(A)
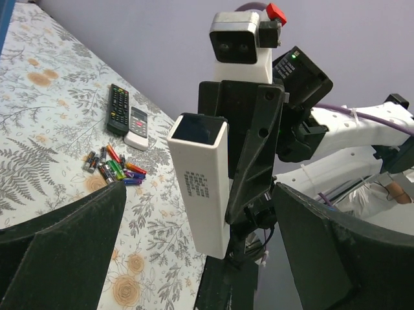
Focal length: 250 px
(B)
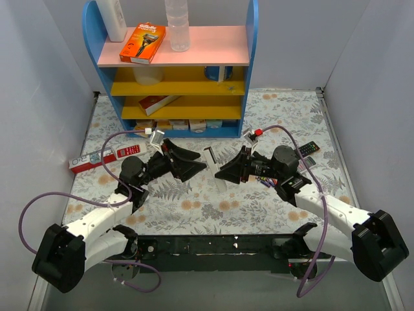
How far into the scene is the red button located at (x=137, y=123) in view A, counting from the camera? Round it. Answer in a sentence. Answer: The red button located at (x=137, y=123) in view A appears at a camera distance of 59 centimetres.
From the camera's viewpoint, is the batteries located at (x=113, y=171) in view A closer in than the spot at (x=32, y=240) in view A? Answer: nope
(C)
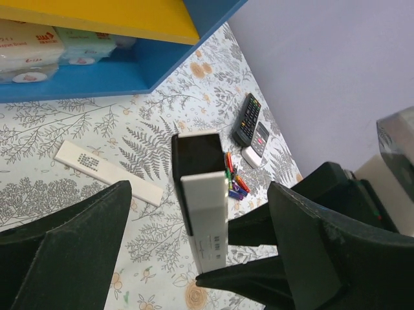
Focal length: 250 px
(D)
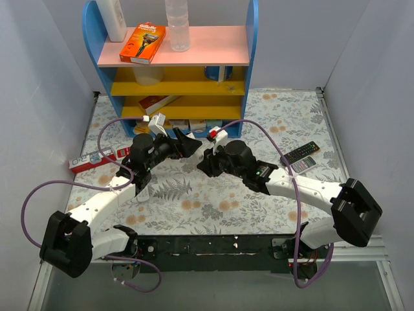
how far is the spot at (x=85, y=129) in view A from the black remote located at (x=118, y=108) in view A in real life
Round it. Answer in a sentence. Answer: Measured point to point, the black remote located at (x=118, y=108) in view A and the spot at (x=85, y=129) in view A are 10 centimetres apart.
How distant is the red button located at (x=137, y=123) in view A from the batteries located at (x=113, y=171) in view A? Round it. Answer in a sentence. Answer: The estimated distance from the red button located at (x=137, y=123) in view A to the batteries located at (x=113, y=171) in view A is 17 centimetres.
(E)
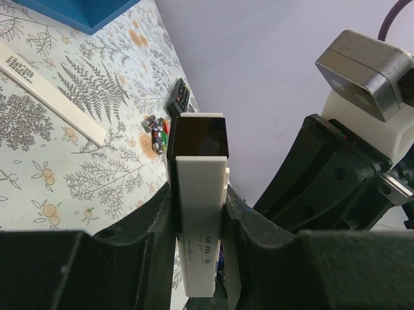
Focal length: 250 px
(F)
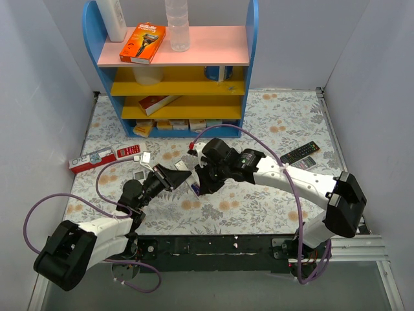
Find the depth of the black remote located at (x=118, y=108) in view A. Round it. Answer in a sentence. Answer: The distance between the lens and the black remote located at (x=118, y=108) in view A is 57 centimetres.
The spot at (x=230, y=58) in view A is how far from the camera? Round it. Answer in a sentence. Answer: From the lens, the spot at (x=230, y=58) in view A is about 23 centimetres away.
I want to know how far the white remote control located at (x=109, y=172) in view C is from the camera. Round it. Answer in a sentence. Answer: The camera's distance to the white remote control located at (x=109, y=172) in view C comes out to 33 centimetres.
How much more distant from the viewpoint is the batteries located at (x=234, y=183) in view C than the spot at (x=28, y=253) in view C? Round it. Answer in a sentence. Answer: The additional distance from the camera to the batteries located at (x=234, y=183) in view C, beyond the spot at (x=28, y=253) in view C, is 43 centimetres.
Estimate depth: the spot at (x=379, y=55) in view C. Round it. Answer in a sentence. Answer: Seen from the camera, the spot at (x=379, y=55) in view C lies at a depth of 58 centimetres.
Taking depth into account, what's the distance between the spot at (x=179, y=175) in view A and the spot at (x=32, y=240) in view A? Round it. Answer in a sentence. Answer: Taking depth into account, the spot at (x=179, y=175) in view A and the spot at (x=32, y=240) in view A are 10 centimetres apart.
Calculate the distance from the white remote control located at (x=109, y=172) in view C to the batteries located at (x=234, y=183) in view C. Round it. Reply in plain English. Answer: Straight-line distance, the white remote control located at (x=109, y=172) in view C to the batteries located at (x=234, y=183) in view C: 25 centimetres.
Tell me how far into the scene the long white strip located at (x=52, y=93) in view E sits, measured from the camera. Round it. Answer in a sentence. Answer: Relative to the camera, the long white strip located at (x=52, y=93) in view E sits at a depth of 27 centimetres.
